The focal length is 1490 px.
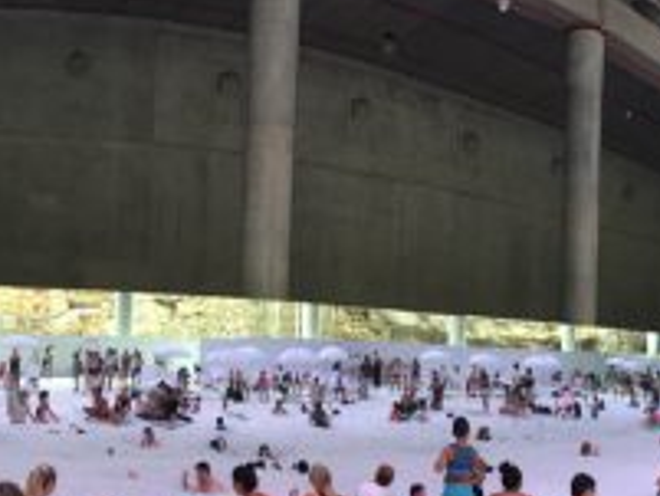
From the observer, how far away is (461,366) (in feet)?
93.3

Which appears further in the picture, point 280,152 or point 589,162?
point 589,162

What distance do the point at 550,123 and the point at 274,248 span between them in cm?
2175

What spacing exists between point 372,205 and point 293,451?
23125 mm

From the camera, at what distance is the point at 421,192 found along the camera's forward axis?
42.6 m

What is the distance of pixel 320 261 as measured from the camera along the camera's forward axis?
39577mm

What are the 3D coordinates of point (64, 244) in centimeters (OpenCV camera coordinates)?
(-646, -8, 3569)

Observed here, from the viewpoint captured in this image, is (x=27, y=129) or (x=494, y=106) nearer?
(x=27, y=129)

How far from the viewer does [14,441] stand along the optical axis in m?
17.0

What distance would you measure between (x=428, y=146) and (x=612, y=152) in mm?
11695

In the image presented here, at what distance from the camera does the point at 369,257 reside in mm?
41033

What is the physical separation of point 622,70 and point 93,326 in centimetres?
1928

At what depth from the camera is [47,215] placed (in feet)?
117

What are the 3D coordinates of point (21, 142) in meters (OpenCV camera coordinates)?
(-7.43, -2.52, 35.33)

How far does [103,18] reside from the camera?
117ft

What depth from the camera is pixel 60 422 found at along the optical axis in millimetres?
18803

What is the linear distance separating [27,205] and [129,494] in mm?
22567

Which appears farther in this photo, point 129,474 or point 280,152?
point 280,152

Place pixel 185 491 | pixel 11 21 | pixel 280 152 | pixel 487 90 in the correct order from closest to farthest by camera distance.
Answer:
pixel 185 491, pixel 280 152, pixel 11 21, pixel 487 90

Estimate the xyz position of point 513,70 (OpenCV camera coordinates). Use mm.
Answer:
(4733, -4635, 39901)

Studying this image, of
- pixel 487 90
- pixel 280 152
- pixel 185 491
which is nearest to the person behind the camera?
pixel 185 491

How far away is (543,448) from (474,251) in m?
24.6

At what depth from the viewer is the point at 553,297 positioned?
4882 cm
